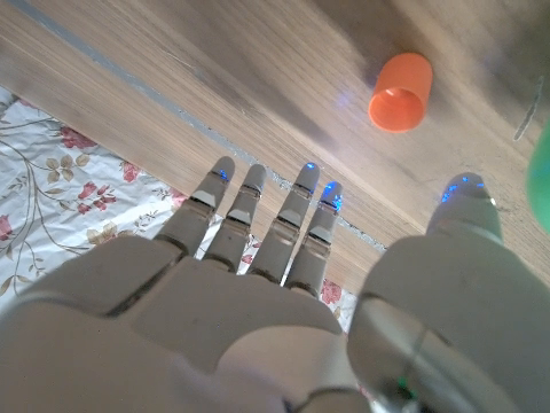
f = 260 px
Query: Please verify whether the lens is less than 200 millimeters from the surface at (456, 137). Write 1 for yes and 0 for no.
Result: 1
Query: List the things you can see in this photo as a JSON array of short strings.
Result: ["grey robotic hand", "orange hollow cylindrical object", "wooden surface", "white floral fabric", "partly visible green object"]
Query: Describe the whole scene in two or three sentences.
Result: A pale grey robotic hand with jointed fingers and a thumb reaches over a light wooden surface, with small blue glints near its fingertips. An orange, hollow cylindrical object lies on the wood, and part of something green shows at the right edge. Floral fabric in white, red and brown is visible on the left.
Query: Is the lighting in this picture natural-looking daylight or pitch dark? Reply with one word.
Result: Daylight
